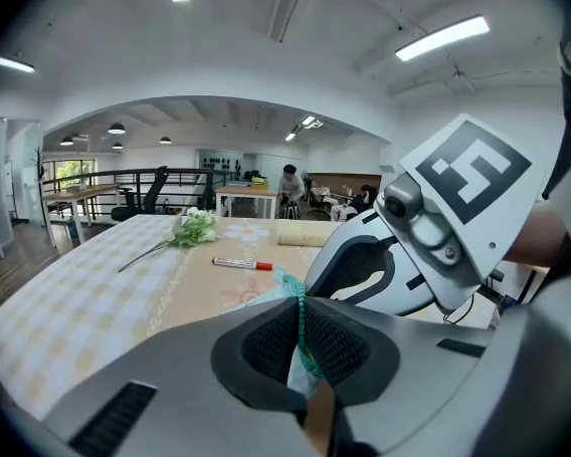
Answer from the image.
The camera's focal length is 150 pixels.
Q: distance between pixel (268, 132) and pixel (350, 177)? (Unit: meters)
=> 3.3 m
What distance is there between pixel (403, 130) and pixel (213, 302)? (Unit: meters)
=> 4.4 m
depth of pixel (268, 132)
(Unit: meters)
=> 4.9 m
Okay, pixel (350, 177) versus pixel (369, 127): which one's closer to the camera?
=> pixel (369, 127)
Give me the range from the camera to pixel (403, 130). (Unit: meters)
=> 2.6 m
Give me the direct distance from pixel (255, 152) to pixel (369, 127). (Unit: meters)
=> 3.8 m
